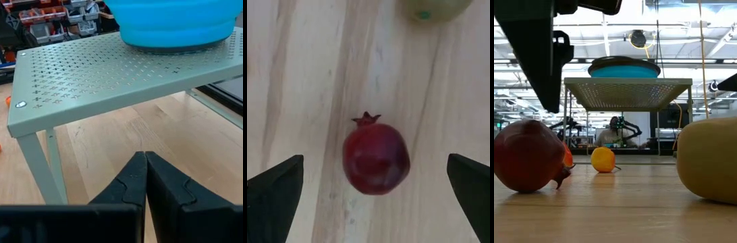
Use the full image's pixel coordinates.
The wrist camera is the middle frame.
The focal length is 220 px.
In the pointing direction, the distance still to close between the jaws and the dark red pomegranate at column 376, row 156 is 0.019m.
